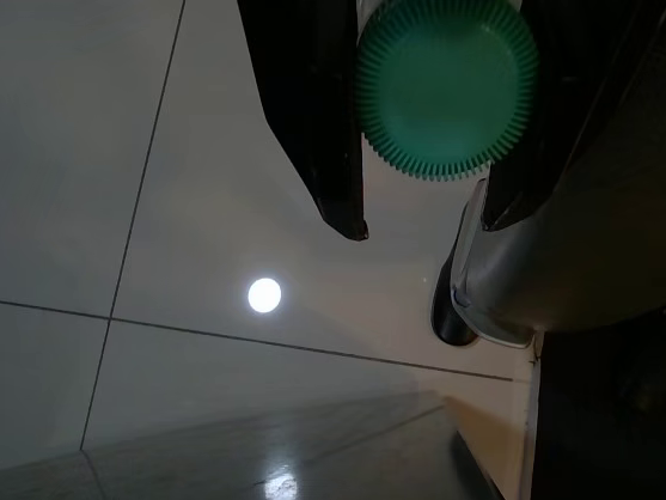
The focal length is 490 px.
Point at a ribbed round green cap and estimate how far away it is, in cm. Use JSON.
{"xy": [445, 66], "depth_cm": 7.4}
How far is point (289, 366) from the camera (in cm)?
58.1
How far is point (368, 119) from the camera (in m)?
0.079
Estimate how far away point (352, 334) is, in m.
0.583
